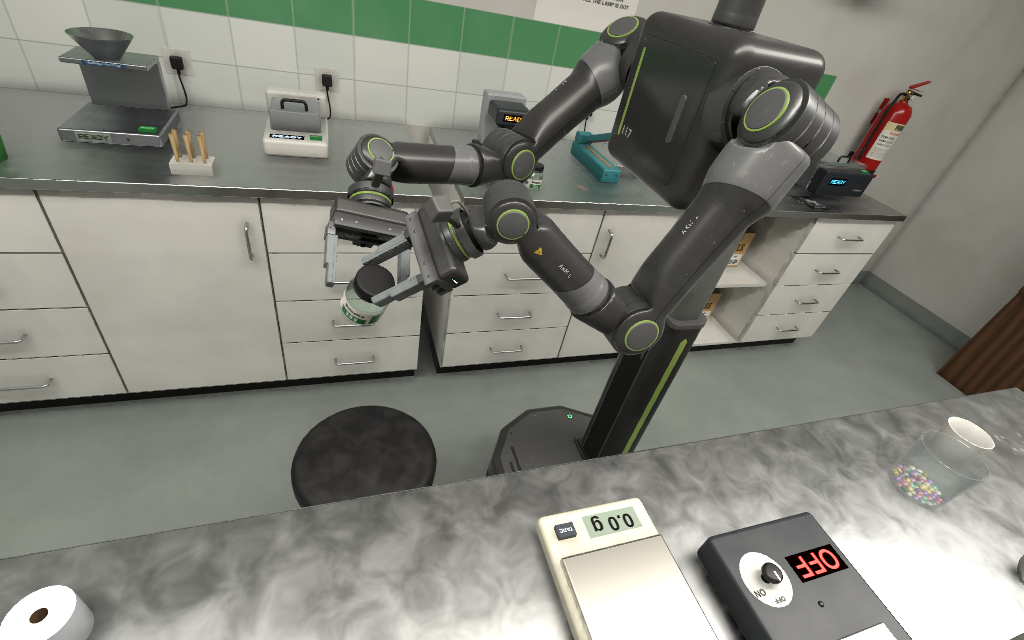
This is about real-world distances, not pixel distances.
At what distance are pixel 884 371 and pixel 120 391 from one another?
3.776m

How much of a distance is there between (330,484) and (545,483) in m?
0.549

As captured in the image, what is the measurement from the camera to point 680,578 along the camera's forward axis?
1.997 feet

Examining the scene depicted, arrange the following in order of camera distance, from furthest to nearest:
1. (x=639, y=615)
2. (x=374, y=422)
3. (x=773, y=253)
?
(x=773, y=253) → (x=374, y=422) → (x=639, y=615)

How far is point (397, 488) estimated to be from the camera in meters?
1.051

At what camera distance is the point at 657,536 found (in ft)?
2.131

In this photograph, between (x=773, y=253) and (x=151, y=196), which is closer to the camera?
(x=151, y=196)

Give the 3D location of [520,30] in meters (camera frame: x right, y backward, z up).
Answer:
(0.034, -1.870, 1.156)

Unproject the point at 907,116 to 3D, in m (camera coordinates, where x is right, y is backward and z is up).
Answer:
(2.144, -2.540, 1.103)

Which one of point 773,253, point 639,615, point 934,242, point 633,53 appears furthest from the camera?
point 934,242

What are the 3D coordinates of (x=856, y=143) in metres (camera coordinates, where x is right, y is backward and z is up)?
(2.047, -2.783, 1.049)

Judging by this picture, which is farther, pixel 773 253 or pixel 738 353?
pixel 738 353

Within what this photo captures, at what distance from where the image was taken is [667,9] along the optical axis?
6.511 ft

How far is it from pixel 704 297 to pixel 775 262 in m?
1.502

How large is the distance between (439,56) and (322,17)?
42.9 cm

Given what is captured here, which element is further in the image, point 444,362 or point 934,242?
point 934,242

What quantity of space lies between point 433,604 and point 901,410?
1090mm

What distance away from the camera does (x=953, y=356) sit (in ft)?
9.221

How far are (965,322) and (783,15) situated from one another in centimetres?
245.9

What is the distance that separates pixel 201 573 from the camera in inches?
21.86

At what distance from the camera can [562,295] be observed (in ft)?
2.250

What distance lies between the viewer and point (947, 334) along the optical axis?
3.207m

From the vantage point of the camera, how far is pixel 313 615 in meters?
0.543
